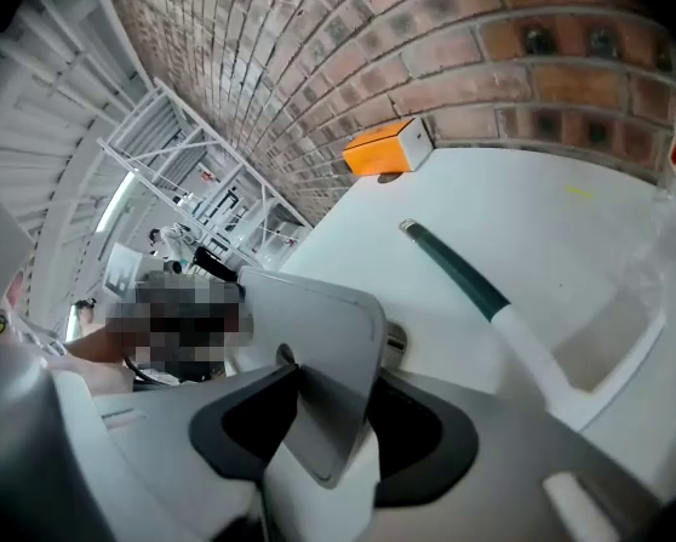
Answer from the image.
Tell me how far into the scene pixel column 267, row 378 sits, measured from the camera.
8.3 centimeters
From this vantage point, how far off is pixel column 259, row 384?
7.4 centimeters
Checking: how far is pixel column 367, row 135 from my camera right now?
33.6 centimeters
Tell me the distance from the camera to pixel column 419, row 120.
27.0 centimeters
I want to know how far pixel column 353, row 193 is from the camera.
38.5 centimeters
what depth is pixel column 378, row 330 at
8.0 centimeters
please estimate depth for pixel column 318, row 109
41.2 centimeters
